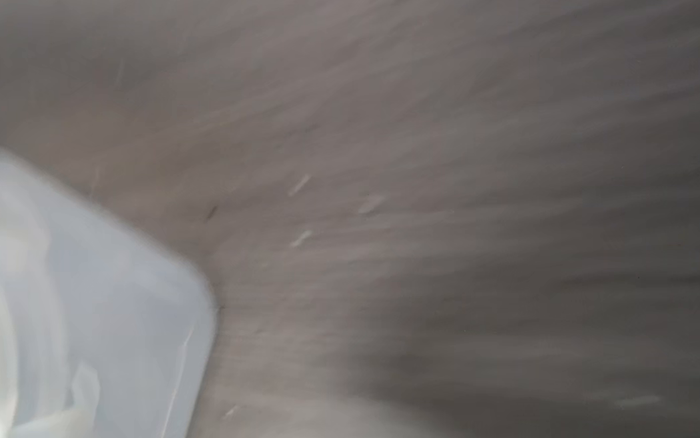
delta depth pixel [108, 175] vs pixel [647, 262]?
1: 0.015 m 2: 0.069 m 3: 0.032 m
2
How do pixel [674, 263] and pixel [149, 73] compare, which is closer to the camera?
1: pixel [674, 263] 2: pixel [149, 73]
1
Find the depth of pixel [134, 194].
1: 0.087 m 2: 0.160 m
2
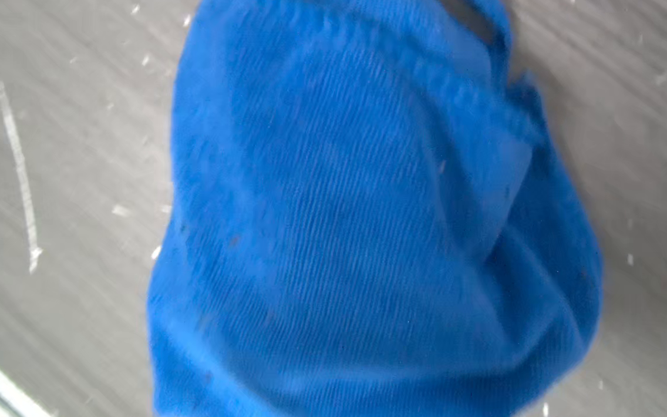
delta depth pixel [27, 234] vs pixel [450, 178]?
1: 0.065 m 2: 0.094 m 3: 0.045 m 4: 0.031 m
2
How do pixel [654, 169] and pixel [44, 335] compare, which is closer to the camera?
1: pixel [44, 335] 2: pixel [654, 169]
2
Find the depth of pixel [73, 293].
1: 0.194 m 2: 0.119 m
1
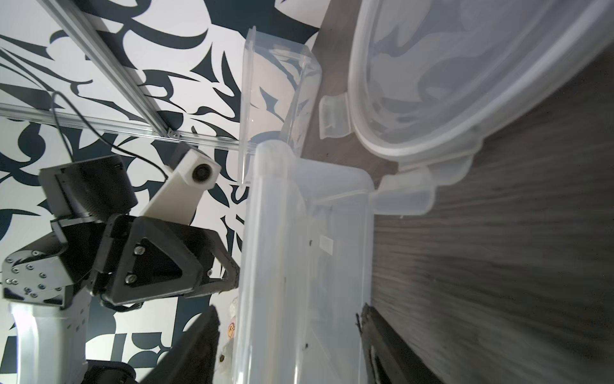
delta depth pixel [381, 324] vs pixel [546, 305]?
0.021 m
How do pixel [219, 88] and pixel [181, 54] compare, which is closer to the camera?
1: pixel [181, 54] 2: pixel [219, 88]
1
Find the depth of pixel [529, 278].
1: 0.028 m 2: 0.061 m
2
